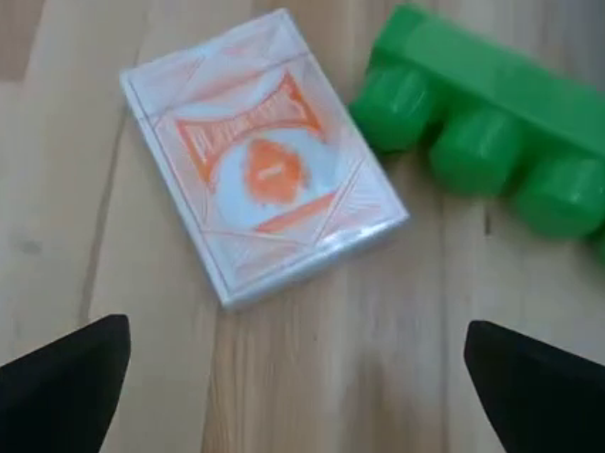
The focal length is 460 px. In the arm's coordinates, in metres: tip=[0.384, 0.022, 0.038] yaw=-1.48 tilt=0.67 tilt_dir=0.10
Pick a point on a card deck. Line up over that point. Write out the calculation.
Card deck: at (259, 171)
Where the gripper would land: (288, 356)
Error right in the image ≈ -0.011 m
Error up in the image ≈ 0.058 m
Image right, in the arm's axes = (cos(yaw), sin(yaw)) = (cos(-1.48), sin(-1.48)) = (0.091, -0.996)
Image up, in the arm's axes = (-sin(yaw), cos(yaw)) = (0.996, 0.091)
Move = error right × image right + error up × image up = -0.011 × (0.091, -0.996) + 0.058 × (0.996, 0.091) = (0.057, 0.016) m
New position = tip + move = (0.384, 0.022) + (0.057, 0.016) = (0.441, 0.038) m
Length of the move = √(0.057² + 0.016²) = 0.059 m
Lined up before moving (within 0.02 m)? 0.059 ≥ 0.02, so no
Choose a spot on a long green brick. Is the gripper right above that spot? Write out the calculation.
Long green brick: at (526, 164)
Where the gripper would land: (288, 356)
Error right in the image ≈ 0.078 m
Error up in the image ≈ 0.061 m
Image right, in the arm's axes = (cos(yaw), sin(yaw)) = (cos(-1.48), sin(-1.48)) = (0.091, -0.996)
Image up, in the arm's axes = (-sin(yaw), cos(yaw)) = (0.996, 0.091)
Move = error right × image right + error up × image up = 0.078 × (0.091, -0.996) + 0.061 × (0.996, 0.091) = (0.068, -0.072) m
New position = tip + move = (0.384, 0.022) + (0.068, -0.072) = (0.452, -0.050) m
Length of the move = √(0.068² + (-0.072)²) = 0.099 m
Lined up (within 0.02 m)? 0.099 ≥ 0.02, so no
